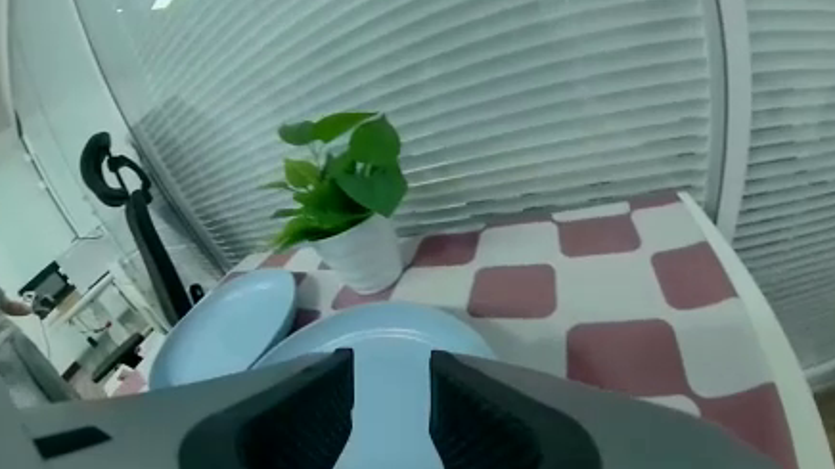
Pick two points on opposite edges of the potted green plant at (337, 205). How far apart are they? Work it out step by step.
True size: about 17.2 cm
Edges: (337, 113), (337, 270)
Apparent size = 270 - 113 = 157 px
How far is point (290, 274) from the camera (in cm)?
38.9
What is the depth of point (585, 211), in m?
0.31
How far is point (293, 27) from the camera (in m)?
0.34
